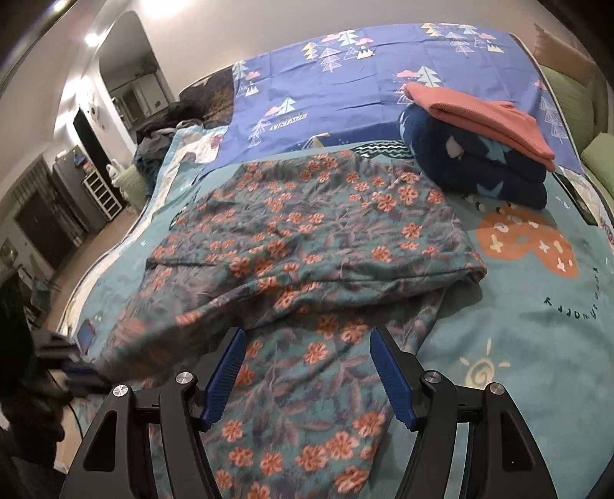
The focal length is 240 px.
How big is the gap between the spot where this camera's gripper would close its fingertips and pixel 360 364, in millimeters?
48

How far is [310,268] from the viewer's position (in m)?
0.203

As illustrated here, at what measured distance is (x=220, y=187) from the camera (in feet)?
1.422

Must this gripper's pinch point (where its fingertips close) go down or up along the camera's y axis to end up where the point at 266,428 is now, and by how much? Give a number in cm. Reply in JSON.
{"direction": "down", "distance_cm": 7.2}

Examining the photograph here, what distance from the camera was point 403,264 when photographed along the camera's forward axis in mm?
170

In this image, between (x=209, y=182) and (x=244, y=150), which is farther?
(x=244, y=150)

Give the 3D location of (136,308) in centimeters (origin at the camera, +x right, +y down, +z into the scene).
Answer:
(-24.0, 5.3, 26.8)

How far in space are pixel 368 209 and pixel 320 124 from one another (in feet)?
1.919

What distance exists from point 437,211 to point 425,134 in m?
0.104

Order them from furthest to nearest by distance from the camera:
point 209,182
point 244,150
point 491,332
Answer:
point 244,150, point 209,182, point 491,332

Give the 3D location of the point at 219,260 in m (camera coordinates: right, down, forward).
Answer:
(-0.104, -0.011, 0.266)

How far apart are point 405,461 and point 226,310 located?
18.8 cm

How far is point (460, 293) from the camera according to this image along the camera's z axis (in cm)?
16.3

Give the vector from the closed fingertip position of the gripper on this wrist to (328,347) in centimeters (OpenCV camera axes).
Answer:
(1.3, 1.9, 3.5)

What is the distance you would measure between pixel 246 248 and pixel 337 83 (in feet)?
2.902

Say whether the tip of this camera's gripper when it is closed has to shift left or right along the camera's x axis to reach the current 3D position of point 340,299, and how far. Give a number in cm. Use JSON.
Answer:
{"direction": "right", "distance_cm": 2.3}

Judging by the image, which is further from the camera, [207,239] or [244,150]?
[244,150]

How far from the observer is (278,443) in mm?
127

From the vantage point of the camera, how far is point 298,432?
0.129m

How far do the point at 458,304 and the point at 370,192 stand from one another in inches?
7.26

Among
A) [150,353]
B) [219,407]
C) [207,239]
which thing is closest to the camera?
[219,407]

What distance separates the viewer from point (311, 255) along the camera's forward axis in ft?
0.729

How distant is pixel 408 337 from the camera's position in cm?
14.8

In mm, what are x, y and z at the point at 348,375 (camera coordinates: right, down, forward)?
(27, 70, 147)

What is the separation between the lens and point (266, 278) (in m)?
0.205

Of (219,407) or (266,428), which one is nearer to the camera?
(219,407)

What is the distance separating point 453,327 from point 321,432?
11.7 centimetres
